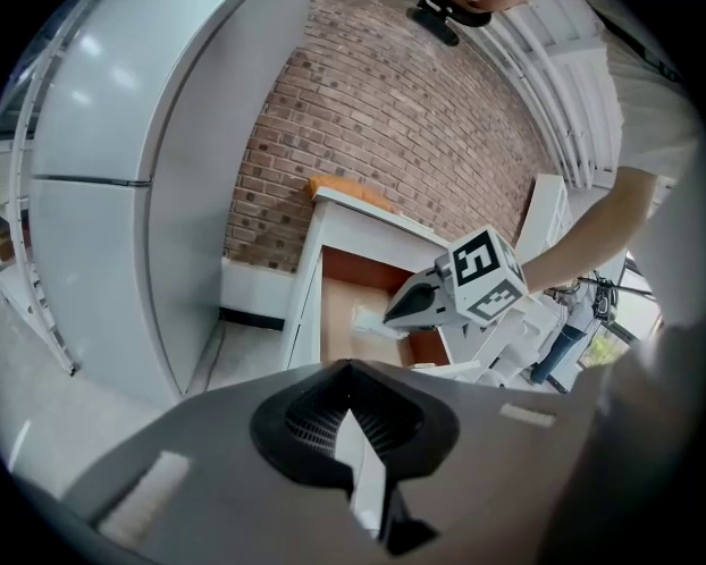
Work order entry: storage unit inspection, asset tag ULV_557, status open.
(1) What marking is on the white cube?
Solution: Black-and-white square markers
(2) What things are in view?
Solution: There is an open drawer, a brick wall, a tall grey fridge-like unit, a person's arm, a gripper with a marker cube and an orange item.
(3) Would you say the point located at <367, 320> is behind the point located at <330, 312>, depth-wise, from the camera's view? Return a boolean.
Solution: false
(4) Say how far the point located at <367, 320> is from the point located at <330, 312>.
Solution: 6 in
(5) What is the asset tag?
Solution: The asset tag is ULV_557.
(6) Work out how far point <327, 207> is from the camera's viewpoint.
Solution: 11 in
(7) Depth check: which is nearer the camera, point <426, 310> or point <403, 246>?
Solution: point <426, 310>
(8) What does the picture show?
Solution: A fisheye view of a room where a person's arm reaches a hand-held gripper into an open drawer, with another gripper's black fingers in the foreground.
